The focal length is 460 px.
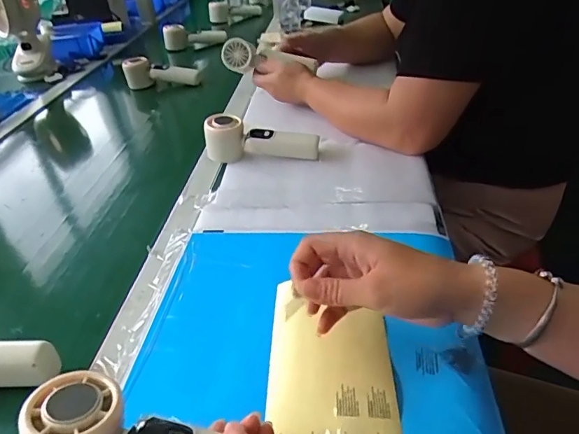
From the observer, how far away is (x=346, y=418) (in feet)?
1.08

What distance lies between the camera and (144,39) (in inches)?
63.17

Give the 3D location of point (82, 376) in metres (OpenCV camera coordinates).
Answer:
(-0.130, 0.101, 0.291)

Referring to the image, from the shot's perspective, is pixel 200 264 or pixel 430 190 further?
pixel 430 190

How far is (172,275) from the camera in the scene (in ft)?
1.62

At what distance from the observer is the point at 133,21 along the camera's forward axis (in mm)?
1545

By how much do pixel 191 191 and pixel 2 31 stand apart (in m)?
0.85

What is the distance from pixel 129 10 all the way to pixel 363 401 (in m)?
1.59

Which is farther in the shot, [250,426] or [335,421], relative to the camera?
[335,421]

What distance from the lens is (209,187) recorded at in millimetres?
640

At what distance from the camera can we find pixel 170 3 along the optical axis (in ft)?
6.03

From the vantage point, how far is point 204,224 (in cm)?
55.4

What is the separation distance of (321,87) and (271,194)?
0.789 feet

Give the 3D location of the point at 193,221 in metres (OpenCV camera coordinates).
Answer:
(-0.118, 0.006, 0.570)

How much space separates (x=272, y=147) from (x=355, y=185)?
13.9 cm

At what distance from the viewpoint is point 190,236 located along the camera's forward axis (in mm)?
543

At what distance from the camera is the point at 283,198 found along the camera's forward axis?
1.939 ft

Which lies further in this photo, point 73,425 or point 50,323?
point 50,323

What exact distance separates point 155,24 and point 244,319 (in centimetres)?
143.3

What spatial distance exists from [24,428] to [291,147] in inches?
19.03

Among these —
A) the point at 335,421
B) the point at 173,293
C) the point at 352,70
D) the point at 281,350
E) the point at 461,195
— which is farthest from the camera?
the point at 352,70

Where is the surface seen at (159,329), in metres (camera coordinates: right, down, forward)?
(-0.120, 0.104, 0.426)

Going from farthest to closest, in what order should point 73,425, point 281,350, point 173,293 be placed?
point 173,293 > point 281,350 > point 73,425
